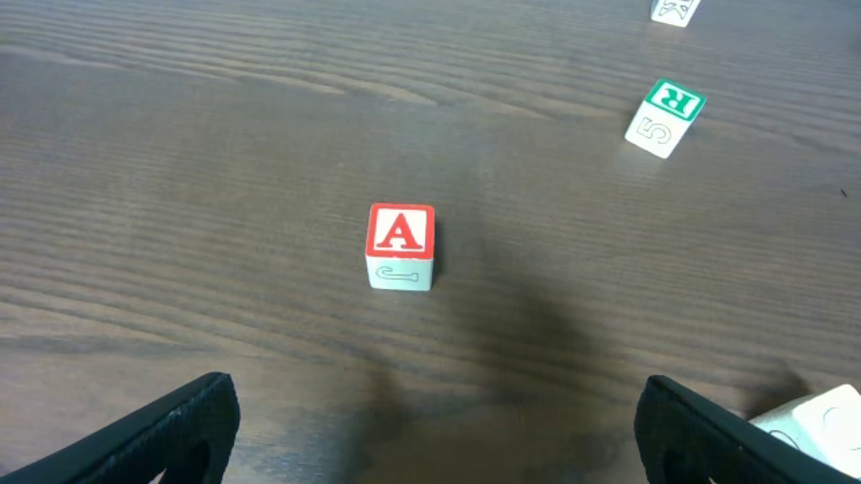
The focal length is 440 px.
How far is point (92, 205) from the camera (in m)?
0.24
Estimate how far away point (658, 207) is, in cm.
25.2
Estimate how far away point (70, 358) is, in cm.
19.2
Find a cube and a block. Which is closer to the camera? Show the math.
Cube: pixel (814, 422), depth: about 16.0 cm
Block: pixel (398, 249), depth: about 19.3 cm
Depths: 16.0 < 19.3
Closer: cube
